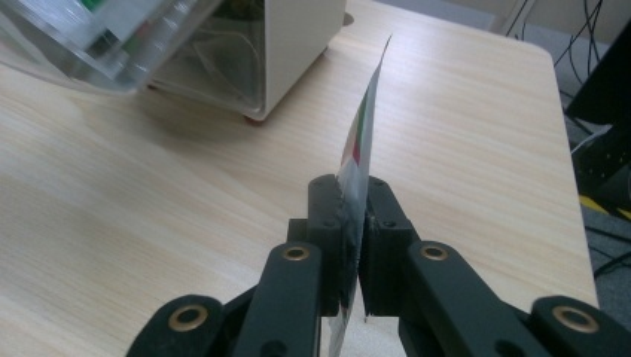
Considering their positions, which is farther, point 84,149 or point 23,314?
point 84,149

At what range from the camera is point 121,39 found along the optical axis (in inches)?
4.08

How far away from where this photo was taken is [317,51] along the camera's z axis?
0.855ft

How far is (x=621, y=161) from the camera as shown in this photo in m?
1.097

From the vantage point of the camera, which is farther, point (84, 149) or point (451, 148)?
point (451, 148)

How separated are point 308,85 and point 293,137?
0.068 metres

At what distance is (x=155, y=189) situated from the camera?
0.190 meters

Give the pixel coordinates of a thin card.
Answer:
[362,140]

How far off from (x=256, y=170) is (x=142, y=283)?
89 millimetres

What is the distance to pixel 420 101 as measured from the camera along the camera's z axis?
0.911 ft

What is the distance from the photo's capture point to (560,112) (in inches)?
11.46

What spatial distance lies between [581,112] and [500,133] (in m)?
1.212

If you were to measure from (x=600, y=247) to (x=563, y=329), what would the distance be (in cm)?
135.1

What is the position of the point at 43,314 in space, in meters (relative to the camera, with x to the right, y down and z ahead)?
(-0.119, 0.060, 0.141)

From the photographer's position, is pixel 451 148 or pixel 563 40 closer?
pixel 451 148

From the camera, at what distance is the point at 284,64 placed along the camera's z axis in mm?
207

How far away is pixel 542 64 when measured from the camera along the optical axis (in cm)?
35.2

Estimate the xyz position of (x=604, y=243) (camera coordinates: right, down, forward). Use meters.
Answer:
(0.956, 0.214, 1.059)
